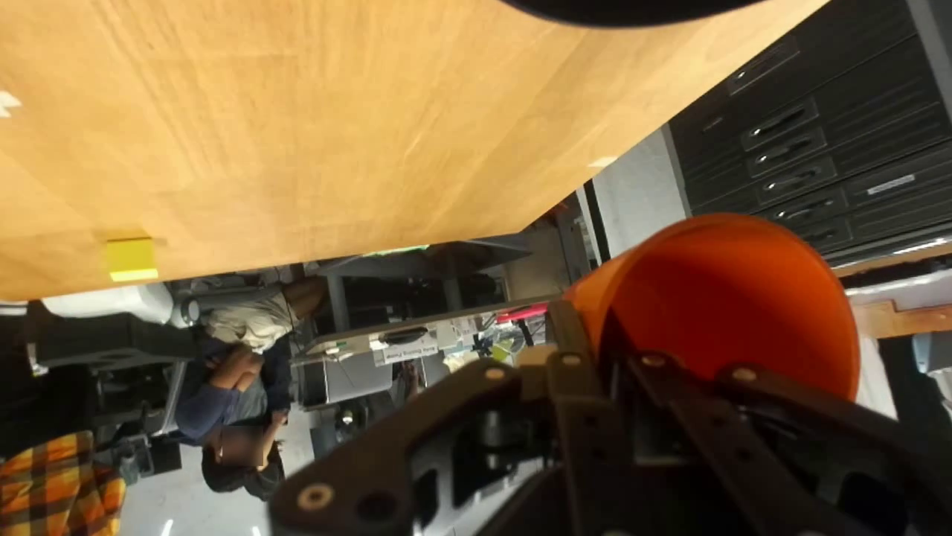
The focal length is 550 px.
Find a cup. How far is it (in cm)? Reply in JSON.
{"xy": [736, 298], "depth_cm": 19.0}
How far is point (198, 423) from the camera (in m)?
2.269
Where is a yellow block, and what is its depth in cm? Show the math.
Pixel: (132, 260)
Edges: (130, 239), (133, 281)
Span in pixels = sqrt((133 - 130)^2 + (281 - 239)^2) = 42 px
True span ≈ 3.7 cm
Depth = focal length * true span / span in pixels = 550 * 3.7 / 42 = 48.5 cm
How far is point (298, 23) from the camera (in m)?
0.248
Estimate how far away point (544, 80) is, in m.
0.349
